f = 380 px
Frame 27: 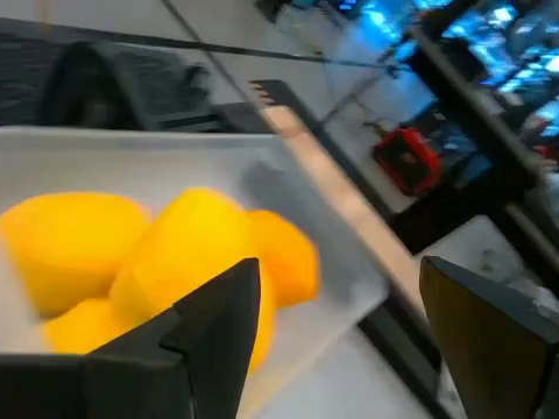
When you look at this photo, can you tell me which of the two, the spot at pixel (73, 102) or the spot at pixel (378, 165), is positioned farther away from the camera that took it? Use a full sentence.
For the spot at pixel (73, 102) versus the spot at pixel (378, 165), the deeper object is the spot at pixel (378, 165).

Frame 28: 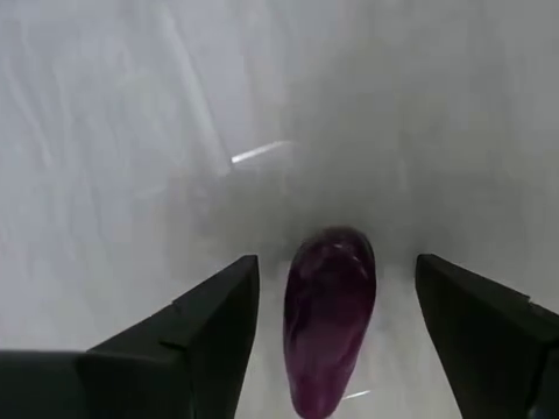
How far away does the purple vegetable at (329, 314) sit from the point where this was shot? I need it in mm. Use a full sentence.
The camera sees the purple vegetable at (329, 314) at a depth of 90 millimeters.

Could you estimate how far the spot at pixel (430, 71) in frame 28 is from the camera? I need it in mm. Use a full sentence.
The spot at pixel (430, 71) in frame 28 lies at roughly 92 millimeters from the camera.

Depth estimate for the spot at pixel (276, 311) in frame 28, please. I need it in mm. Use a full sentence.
In camera coordinates, the spot at pixel (276, 311) in frame 28 has a depth of 109 millimeters.

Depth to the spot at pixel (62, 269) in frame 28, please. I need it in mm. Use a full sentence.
In camera coordinates, the spot at pixel (62, 269) in frame 28 has a depth of 117 millimeters.

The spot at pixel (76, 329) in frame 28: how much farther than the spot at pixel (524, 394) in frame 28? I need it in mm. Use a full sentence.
With the spot at pixel (524, 394) in frame 28 set to zero depth, the spot at pixel (76, 329) in frame 28 sits at 60 millimeters.

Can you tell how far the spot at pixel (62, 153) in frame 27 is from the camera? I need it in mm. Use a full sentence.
The spot at pixel (62, 153) in frame 27 appears at a camera distance of 157 millimeters.

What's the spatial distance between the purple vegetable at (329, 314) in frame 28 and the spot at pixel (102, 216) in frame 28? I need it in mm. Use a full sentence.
The direct distance between the purple vegetable at (329, 314) in frame 28 and the spot at pixel (102, 216) in frame 28 works out to 71 millimeters.

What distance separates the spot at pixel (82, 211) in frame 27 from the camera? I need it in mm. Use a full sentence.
The distance from the camera to the spot at pixel (82, 211) in frame 27 is 156 millimeters.

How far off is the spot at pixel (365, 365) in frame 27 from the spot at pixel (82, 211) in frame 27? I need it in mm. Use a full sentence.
The distance separating the spot at pixel (82, 211) in frame 27 and the spot at pixel (365, 365) in frame 27 is roughly 219 millimeters.

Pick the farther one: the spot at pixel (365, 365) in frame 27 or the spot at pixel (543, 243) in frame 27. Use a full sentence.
Between the spot at pixel (365, 365) in frame 27 and the spot at pixel (543, 243) in frame 27, the more distant from the lens is the spot at pixel (543, 243) in frame 27.

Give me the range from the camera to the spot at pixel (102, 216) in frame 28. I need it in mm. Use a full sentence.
Relative to the camera, the spot at pixel (102, 216) in frame 28 sits at a depth of 111 millimeters.

